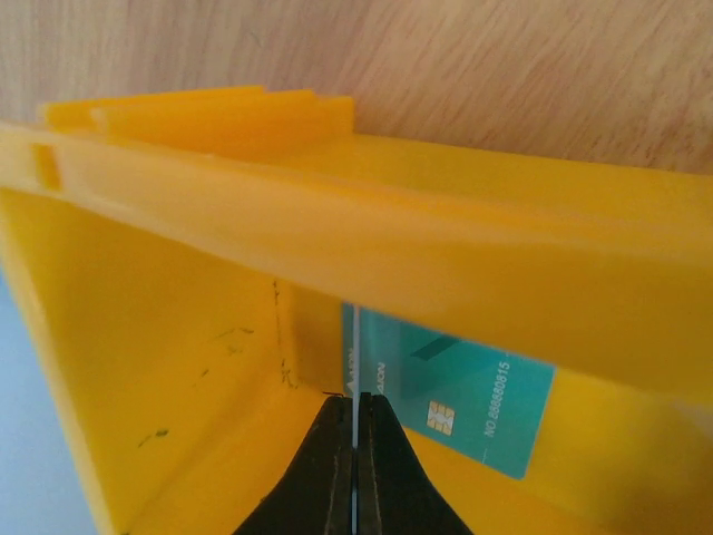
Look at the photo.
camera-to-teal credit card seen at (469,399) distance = 12.8 centimeters
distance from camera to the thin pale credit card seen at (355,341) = 14.1 centimeters
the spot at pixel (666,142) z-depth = 8.5 centimeters
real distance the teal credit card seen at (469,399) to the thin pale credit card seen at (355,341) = 3.9 centimeters
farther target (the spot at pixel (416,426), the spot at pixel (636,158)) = The spot at pixel (416,426)
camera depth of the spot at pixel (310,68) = 12.4 centimeters
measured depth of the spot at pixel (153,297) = 10.8 centimeters
